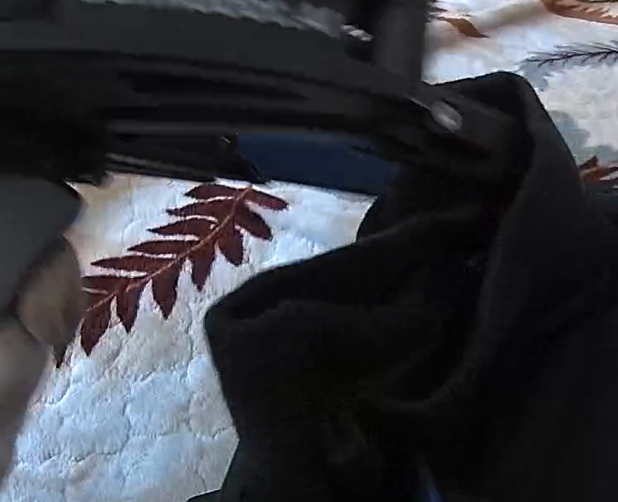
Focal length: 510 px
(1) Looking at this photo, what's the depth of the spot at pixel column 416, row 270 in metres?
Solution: Approximately 0.124 m
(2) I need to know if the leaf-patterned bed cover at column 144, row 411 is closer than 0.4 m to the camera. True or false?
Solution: True
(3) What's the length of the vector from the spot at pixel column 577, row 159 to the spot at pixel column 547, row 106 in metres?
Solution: Approximately 0.051 m
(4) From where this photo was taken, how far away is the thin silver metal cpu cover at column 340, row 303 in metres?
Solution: Thin silver metal cpu cover not found
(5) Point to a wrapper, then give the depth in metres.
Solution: Not found
